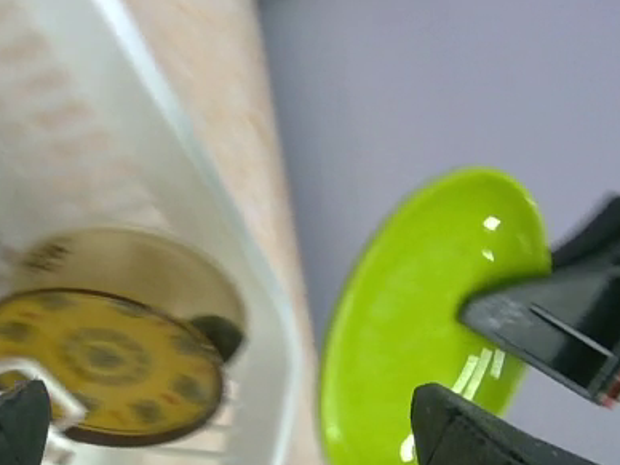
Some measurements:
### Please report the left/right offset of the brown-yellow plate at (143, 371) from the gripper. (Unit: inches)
About 2.1 inches left, I think.

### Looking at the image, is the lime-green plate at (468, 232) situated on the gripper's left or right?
Right, judging by the image.

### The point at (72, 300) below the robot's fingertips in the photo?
No.

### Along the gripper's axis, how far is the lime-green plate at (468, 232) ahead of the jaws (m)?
Looks like 0.121 metres.

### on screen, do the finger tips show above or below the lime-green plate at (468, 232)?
In the camera image, the finger tips are below the lime-green plate at (468, 232).

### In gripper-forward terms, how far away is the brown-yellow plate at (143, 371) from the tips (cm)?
Something like 13.4 centimetres.

